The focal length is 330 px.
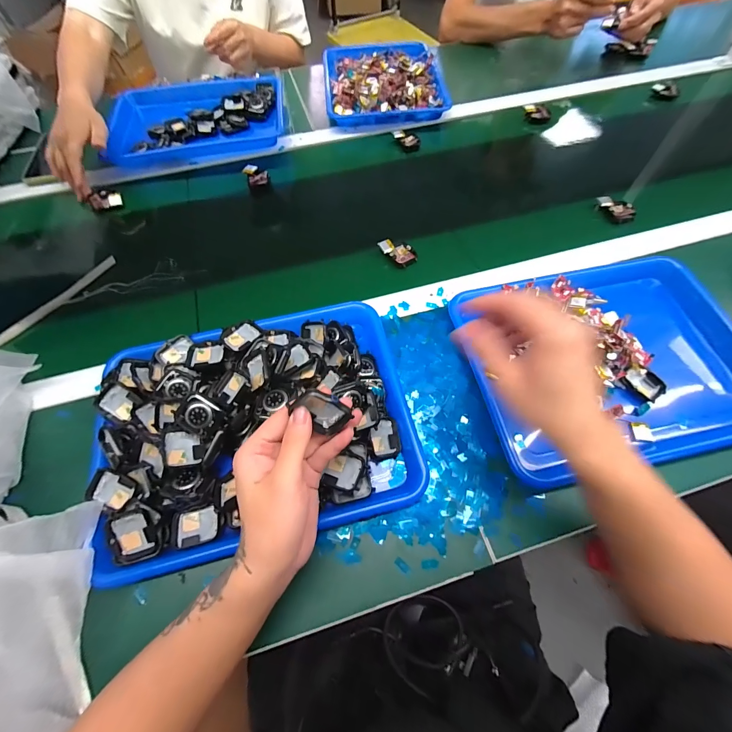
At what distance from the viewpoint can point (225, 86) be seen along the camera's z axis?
0.68 meters

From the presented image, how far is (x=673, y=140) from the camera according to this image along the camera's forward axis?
0.90m

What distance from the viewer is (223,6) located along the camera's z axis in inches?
28.35

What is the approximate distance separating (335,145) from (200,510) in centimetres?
67.0

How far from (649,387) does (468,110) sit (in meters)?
0.63

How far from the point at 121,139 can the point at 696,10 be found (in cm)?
140.7

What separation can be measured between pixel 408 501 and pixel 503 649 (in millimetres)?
269

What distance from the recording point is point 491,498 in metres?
0.34

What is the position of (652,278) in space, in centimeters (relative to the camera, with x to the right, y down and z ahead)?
(39.8, -12.1, 45.7)

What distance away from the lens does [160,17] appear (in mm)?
703

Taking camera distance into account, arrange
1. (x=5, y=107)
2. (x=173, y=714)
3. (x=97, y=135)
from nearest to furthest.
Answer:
(x=173, y=714)
(x=97, y=135)
(x=5, y=107)

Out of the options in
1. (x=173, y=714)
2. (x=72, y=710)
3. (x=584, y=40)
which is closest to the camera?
(x=173, y=714)

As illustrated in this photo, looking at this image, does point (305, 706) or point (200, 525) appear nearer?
point (200, 525)

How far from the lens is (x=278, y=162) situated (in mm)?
647

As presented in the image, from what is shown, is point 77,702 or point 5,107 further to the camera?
point 5,107

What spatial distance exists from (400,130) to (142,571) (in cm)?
76.6

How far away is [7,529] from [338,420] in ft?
0.94

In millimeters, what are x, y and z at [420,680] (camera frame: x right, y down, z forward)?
(57, 329, 344)

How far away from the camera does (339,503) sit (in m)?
0.34

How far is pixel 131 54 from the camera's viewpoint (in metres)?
1.58

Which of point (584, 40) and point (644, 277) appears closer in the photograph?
point (644, 277)

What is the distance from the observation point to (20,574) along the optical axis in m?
0.27

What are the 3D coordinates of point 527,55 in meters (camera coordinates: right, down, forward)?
(0.496, -0.954, 1.010)
